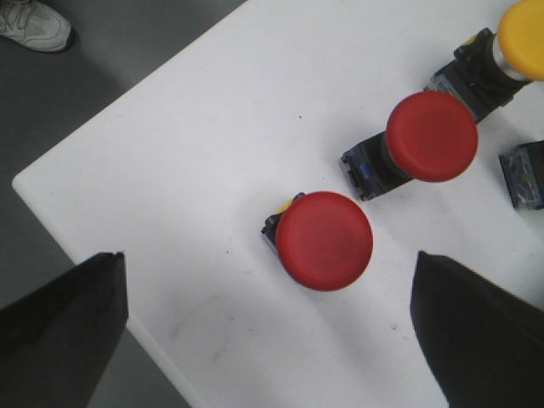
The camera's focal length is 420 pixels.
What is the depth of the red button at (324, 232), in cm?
16.3
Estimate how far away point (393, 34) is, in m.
0.26
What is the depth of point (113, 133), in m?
0.23
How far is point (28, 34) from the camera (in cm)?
91.9
